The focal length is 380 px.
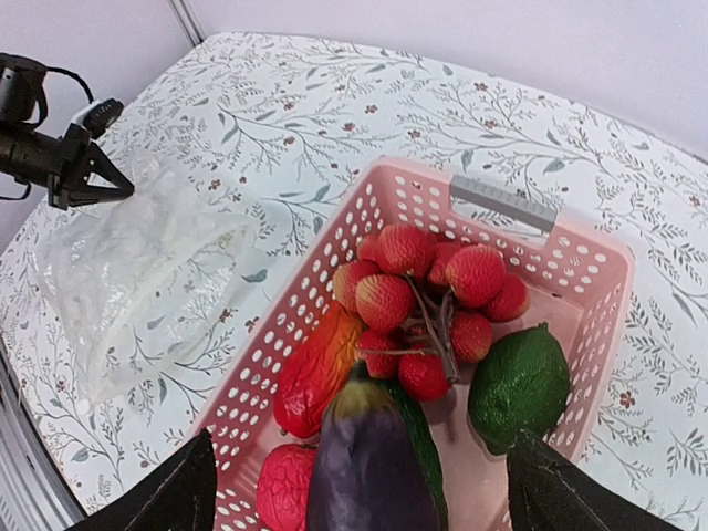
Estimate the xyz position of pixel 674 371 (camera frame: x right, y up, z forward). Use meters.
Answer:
(0.270, -0.091, 0.232)

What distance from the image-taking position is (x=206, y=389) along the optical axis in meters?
0.306

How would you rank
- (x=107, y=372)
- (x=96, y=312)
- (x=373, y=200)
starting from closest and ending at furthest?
(x=373, y=200), (x=107, y=372), (x=96, y=312)

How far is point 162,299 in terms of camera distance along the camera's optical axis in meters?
0.363

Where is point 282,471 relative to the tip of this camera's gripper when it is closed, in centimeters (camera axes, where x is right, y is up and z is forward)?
(-4.8, -8.0, 11.8)

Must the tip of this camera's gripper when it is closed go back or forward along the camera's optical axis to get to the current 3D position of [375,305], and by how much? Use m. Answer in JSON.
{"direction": "forward", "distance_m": 0.130}

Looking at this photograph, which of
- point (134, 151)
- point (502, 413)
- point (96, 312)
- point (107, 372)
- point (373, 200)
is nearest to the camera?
point (502, 413)

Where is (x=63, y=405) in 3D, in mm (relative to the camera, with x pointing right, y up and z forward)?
(-336, -163, 321)

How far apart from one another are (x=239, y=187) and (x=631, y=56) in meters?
0.488

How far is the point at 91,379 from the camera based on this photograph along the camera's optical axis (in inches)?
13.05

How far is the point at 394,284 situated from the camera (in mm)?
227

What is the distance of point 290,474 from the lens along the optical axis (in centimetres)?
20.9

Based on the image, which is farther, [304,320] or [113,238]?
[113,238]

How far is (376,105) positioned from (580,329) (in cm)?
34.4

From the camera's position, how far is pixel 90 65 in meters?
0.543

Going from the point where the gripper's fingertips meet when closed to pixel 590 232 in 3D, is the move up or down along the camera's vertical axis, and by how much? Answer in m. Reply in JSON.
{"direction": "up", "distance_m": 0.073}

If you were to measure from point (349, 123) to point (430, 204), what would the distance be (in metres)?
0.201

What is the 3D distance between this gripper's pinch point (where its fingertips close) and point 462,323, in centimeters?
15.0

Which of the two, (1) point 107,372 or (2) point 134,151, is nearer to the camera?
(1) point 107,372

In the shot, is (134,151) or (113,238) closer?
(113,238)

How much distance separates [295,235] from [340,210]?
0.113 m

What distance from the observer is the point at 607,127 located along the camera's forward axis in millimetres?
365

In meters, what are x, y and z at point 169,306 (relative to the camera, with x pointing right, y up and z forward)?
(-0.192, -0.045, 0.356)

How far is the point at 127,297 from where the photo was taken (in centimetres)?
37.5

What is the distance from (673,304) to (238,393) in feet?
1.216

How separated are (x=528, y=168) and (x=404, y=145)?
137 mm

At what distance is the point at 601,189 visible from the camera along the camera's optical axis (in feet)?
1.075
